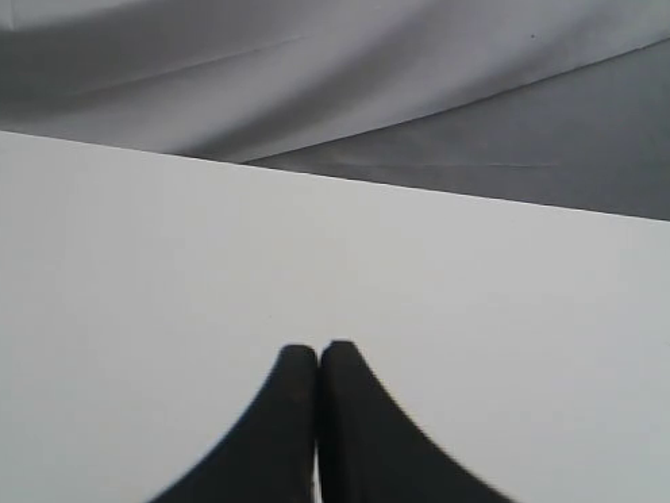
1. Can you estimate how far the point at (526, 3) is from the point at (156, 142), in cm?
66 centimetres.
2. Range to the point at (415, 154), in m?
1.20 metres.
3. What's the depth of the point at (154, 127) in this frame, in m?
1.17 metres.
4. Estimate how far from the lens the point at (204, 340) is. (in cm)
45 centimetres.
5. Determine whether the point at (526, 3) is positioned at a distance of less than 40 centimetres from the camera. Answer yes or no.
No.
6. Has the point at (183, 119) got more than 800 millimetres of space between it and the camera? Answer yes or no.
Yes.
